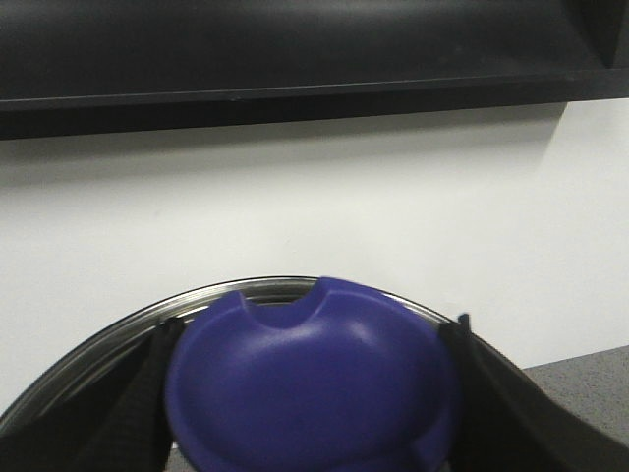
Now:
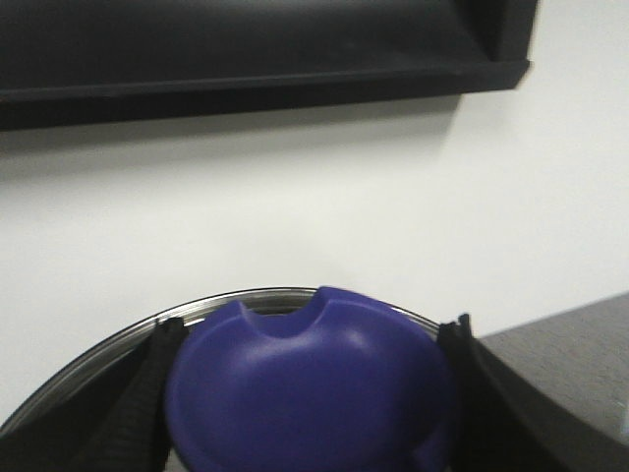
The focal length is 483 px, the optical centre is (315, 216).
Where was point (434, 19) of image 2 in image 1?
[546, 23]
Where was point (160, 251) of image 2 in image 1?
[255, 248]
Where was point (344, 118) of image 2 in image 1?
[441, 124]
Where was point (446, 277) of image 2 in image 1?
[537, 293]
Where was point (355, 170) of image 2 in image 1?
[448, 177]
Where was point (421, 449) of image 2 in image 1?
on the gripper
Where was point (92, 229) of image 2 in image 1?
[196, 224]
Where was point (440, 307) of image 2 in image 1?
[528, 323]
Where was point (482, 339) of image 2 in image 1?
[571, 361]
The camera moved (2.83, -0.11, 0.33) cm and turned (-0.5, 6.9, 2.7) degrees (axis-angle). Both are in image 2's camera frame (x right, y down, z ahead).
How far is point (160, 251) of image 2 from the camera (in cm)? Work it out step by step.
Match in image 1: (255, 248)
Lens distortion: small
With the camera's turn undone = (255, 248) rotated by (0.5, -6.9, -2.7) degrees = (196, 249)
Disparity in x = 196 − 160 = 36 px
Pixels from centre = 196 − 315 = -119 px
Depth = (focal length × move right − pixels from centre × move ahead) ÷ disparity = (483 × 2.83 − (-119) × 0.33) ÷ 36 = (1366.89 − (-39.27)) ÷ 36 = 1406.16 ÷ 36 = 39.1 cm
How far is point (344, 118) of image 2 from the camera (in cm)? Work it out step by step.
Match in image 1: (441, 124)
Lens distortion: small
With the camera's turn undone = (441, 124) rotated by (0.5, -6.9, -2.7) degrees = (376, 117)
Disparity in x = 376 − 344 = 32 px
Pixels from centre = 376 − 315 = 61 px
Depth = (focal length × move right − pixels from centre × move ahead) ÷ disparity = (483 × 2.83 − 61 × 0.33) ÷ 32 = (1366.89 − 20.13) ÷ 32 = 1346.76 ÷ 32 = 42.1 cm
